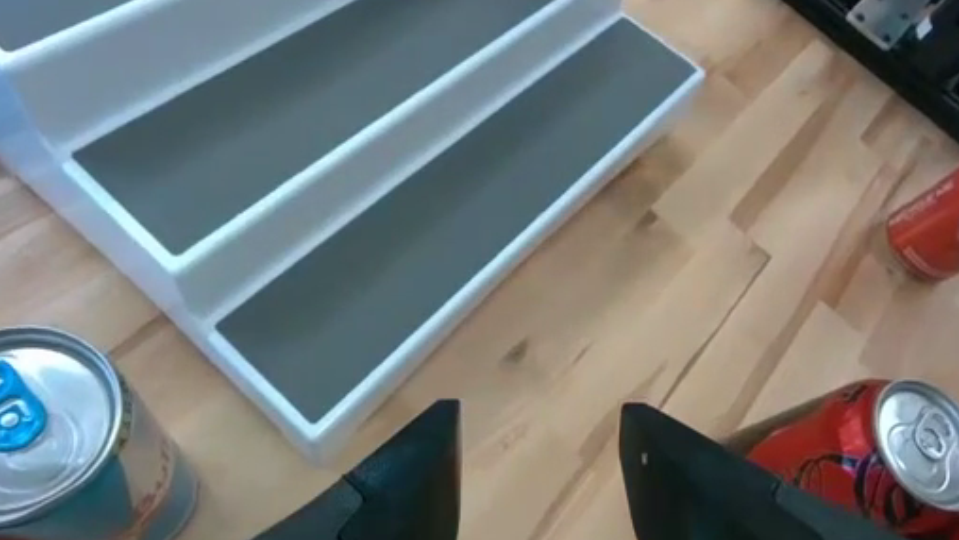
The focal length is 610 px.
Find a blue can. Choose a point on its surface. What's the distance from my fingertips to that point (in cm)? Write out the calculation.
Where the fingertips would meet: at (543, 428), depth ~ 11.0 cm
Blue can: at (25, 450), depth ~ 15.2 cm
Ahead = object depth - fingertip depth = 15.2 - 11.0 = 4.2 cm
Right of the fingertips ~ -12.6 cm
Down from the fingertips ~ 1.3 cm
Distance = sqrt(ahead**2 + right**2 + down**2) = sqrt(4.2**2 + (-12.6)**2 + 1.3**2) = 13.3 cm
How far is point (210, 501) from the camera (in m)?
0.277
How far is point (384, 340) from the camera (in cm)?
29.2
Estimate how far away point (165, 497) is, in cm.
21.8
